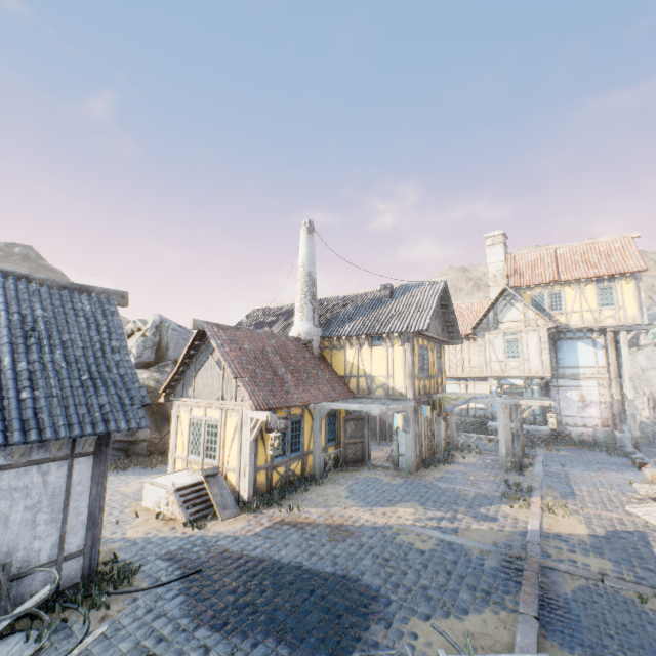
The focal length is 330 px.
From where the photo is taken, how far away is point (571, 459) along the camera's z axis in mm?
16000

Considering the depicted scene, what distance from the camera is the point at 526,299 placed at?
2167 cm

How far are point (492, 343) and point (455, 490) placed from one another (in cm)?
1332

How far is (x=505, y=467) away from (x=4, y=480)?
52.9 feet

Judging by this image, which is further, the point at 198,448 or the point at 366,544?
the point at 198,448

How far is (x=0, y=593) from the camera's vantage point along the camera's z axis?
502 cm

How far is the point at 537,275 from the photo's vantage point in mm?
21703

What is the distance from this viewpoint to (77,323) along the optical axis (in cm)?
710

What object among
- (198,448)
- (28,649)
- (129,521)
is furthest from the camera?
(198,448)

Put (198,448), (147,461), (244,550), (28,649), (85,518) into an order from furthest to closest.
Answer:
(147,461), (198,448), (244,550), (85,518), (28,649)

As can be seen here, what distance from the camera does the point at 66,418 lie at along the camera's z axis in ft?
18.4

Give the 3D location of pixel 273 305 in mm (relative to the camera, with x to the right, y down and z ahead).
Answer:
(-3848, -1546, 23016)

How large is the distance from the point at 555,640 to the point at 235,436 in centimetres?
861

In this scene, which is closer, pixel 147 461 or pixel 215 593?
pixel 215 593

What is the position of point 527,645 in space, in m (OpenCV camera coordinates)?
(2.95, 4.70, 4.86)

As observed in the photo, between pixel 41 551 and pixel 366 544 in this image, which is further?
pixel 366 544

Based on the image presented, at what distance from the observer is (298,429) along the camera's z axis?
1234 centimetres

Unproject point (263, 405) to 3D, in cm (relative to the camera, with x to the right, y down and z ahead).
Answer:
(-204, 246, 1045)

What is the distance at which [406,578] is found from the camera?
654 cm

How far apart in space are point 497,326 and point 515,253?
6.12 metres

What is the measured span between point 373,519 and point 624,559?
5655mm

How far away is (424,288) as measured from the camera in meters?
16.8

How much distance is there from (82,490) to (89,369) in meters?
2.31
